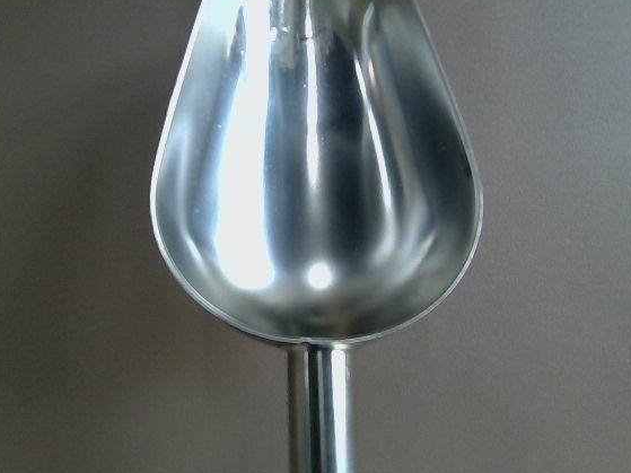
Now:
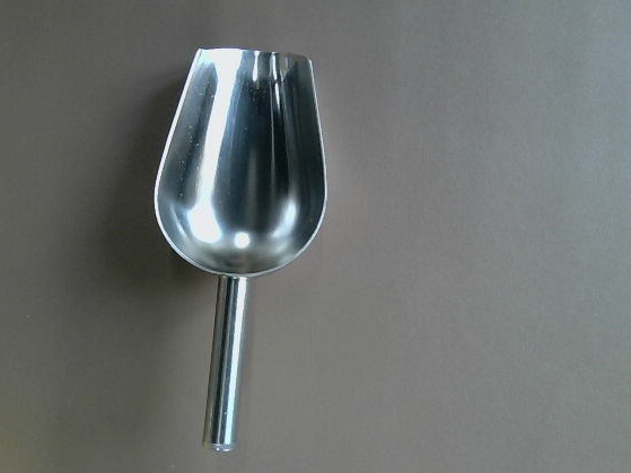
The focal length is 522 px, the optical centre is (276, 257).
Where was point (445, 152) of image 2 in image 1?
[589, 162]
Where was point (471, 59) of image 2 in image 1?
[604, 33]
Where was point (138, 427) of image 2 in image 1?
out of view
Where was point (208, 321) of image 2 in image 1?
[283, 443]
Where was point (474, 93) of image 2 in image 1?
[616, 77]
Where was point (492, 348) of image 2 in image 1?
out of view
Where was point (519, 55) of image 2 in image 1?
out of view
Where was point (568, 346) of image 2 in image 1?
out of view
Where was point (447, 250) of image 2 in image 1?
[612, 298]
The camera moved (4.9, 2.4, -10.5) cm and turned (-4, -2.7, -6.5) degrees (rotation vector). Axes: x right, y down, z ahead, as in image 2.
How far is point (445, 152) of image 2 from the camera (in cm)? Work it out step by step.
In image 1: (589, 162)
Lens distortion: small
Corrected for the turn = (589, 162) rotated by (4, 2.7, 6.5) degrees = (639, 160)
Disparity in x = 639 - 445 = 194 px
Pixels from centre = 639 - 276 = 363 px
Depth = (focal length × move right - pixels from centre × move ahead) / disparity = (522 × 4.9 - 363 × (-10.5)) / 194 = (2557.8 - (-3811.5)) / 194 = 6369.3 / 194 = 32.8 cm
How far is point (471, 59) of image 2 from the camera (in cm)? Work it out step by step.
In image 1: (604, 33)
Lens distortion: small
Corrected for the turn = (604, 33) rotated by (4, 2.7, 6.5) degrees = (678, 23)
Disparity in x = 678 - 471 = 207 px
Pixels from centre = 678 - 276 = 402 px
Depth = (focal length × move right - pixels from centre × move ahead) / disparity = (522 × 4.9 - 402 × (-10.5)) / 207 = (2557.8 - (-4221)) / 207 = 6778.8 / 207 = 32.7 cm
